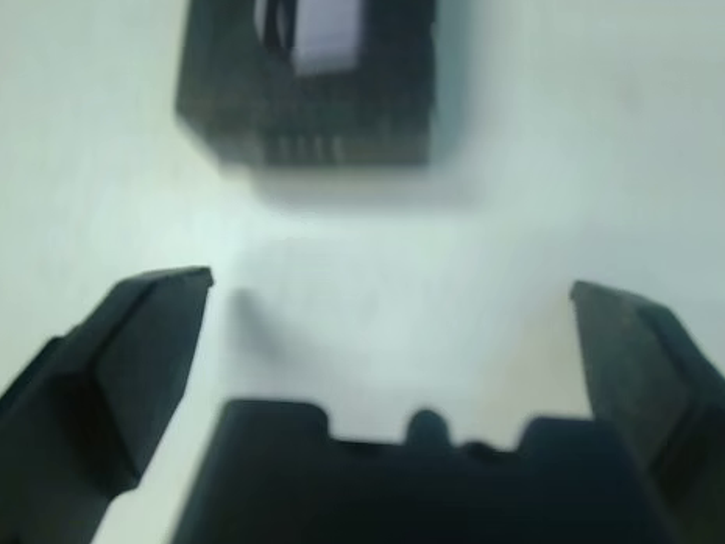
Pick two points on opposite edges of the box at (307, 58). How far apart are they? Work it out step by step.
Real size ~ 7.3 cm
Edge pixels: (181, 58), (460, 58)
Size in pixels = 460 - 181 = 279 px
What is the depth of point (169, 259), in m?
0.14
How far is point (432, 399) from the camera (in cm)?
12.0
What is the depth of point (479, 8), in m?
0.12
